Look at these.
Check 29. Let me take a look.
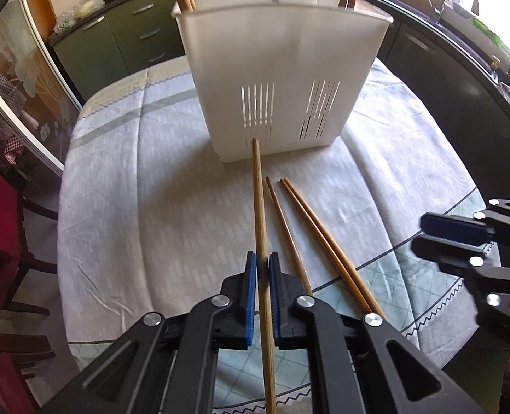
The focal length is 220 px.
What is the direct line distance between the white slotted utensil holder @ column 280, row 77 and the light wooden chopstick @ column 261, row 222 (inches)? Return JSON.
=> {"estimate_in": 3.9}
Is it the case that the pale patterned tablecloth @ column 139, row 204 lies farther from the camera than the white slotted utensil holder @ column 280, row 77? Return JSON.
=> {"estimate": true}
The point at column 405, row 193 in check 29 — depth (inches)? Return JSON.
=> {"estimate_in": 8.1}
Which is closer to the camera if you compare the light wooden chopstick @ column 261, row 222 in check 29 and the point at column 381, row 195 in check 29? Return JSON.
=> {"estimate": "light wooden chopstick @ column 261, row 222 in check 29"}
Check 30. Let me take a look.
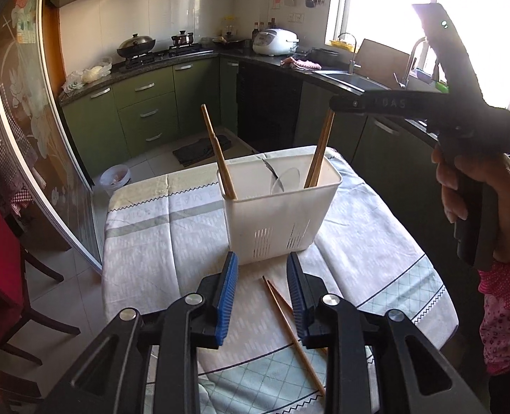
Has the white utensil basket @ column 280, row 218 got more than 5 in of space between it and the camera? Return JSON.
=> {"estimate": true}
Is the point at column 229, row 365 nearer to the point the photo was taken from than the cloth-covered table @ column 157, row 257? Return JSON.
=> {"estimate": true}
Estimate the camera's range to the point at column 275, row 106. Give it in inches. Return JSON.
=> {"estimate_in": 48.9}
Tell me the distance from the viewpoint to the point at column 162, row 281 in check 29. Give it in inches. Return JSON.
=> {"estimate_in": 7.0}
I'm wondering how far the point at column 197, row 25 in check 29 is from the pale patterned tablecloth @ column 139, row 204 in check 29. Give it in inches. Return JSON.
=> {"estimate_in": 7.1}
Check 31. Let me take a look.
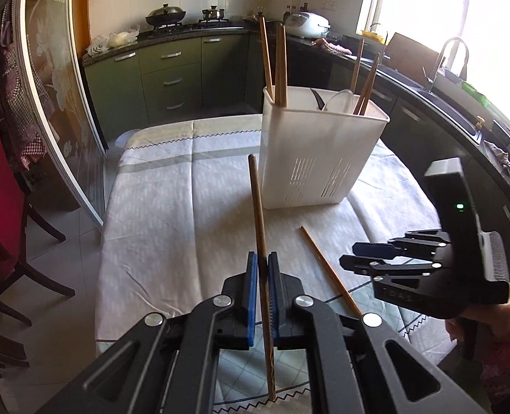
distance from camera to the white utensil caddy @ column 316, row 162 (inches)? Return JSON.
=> {"estimate_in": 9.6}
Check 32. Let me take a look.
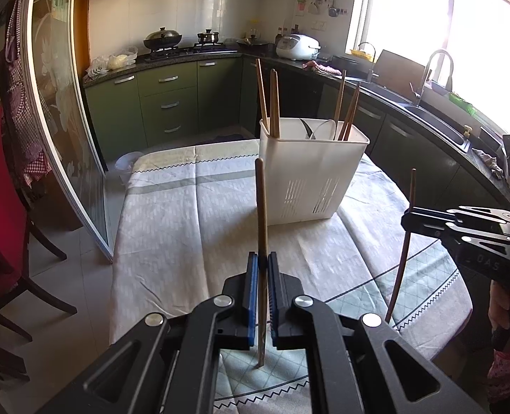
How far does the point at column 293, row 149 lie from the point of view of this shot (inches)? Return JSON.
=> {"estimate_in": 9.5}
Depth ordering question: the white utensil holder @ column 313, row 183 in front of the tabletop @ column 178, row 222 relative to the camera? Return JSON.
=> {"estimate": true}
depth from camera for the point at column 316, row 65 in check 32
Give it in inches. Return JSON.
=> {"estimate_in": 39.0}
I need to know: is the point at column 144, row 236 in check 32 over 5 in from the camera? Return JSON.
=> {"estimate": true}
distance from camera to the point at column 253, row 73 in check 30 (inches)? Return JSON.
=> {"estimate_in": 48.7}
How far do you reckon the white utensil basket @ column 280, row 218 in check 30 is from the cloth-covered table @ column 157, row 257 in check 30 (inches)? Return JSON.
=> {"estimate_in": 8.9}
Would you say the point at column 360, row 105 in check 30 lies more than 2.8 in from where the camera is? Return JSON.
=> {"estimate": true}
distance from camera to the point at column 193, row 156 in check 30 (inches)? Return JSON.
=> {"estimate_in": 67.4}
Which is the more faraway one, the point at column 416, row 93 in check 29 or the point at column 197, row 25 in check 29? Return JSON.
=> {"estimate": "point at column 416, row 93 in check 29"}
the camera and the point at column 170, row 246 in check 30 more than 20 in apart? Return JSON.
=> {"estimate": false}
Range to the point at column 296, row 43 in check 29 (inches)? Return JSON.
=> {"estimate_in": 4.1}
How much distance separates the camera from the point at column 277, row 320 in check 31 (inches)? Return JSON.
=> {"estimate_in": 2.8}
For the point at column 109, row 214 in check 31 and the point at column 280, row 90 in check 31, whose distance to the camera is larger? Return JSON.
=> {"estimate": "point at column 109, row 214 in check 31"}
